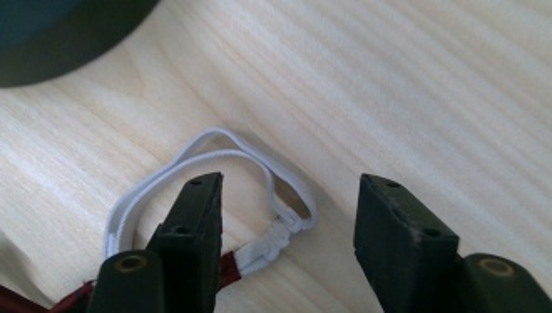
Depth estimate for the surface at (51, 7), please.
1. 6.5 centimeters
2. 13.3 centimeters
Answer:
2
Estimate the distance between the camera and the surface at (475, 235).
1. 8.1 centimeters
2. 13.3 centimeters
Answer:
2
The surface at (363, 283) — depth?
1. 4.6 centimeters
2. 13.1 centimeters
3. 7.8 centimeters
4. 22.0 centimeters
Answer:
2
